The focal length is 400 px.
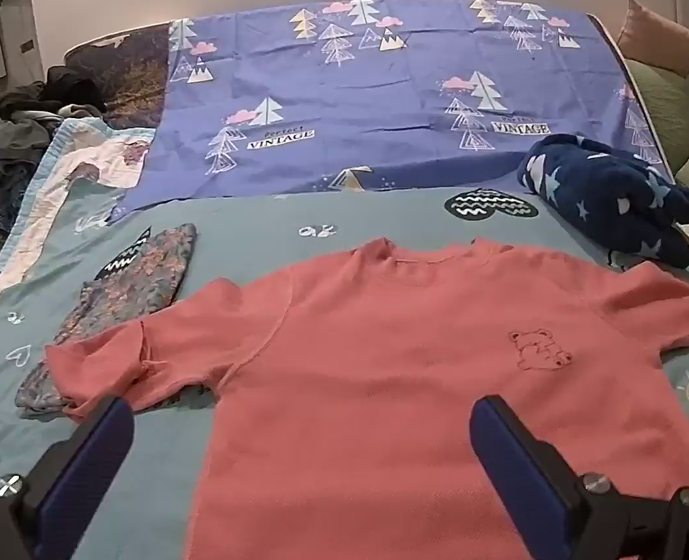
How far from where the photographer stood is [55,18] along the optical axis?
3.631 feet

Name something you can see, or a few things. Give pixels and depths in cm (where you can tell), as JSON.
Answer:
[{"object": "coral-pink short-sleeved shirt", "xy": [382, 396], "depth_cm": 27.3}, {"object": "folded floral garment", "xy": [121, 305]}, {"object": "rolled navy star blanket", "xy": [610, 195], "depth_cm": 39.6}]

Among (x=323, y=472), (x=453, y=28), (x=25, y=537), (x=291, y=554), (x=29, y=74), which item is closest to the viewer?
(x=25, y=537)

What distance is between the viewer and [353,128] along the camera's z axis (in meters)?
0.892

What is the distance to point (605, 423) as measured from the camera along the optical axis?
0.228m

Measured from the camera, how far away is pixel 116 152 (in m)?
0.973

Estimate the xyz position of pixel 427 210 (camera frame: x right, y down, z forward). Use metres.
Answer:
(0.113, -0.094, 0.535)

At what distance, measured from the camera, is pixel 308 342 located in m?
0.326

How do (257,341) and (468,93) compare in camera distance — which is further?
(468,93)

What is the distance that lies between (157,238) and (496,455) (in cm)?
59.5

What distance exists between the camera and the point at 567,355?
11.20 inches

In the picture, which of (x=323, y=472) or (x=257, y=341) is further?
(x=257, y=341)

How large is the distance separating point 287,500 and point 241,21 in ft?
4.413

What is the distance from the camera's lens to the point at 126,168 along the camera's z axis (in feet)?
3.111

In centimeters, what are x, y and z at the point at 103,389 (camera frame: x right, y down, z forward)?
(-21.4, 9.9, 30.4)

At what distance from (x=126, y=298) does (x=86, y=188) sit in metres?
0.559

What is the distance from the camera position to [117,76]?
3.476 ft

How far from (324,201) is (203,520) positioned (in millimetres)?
464
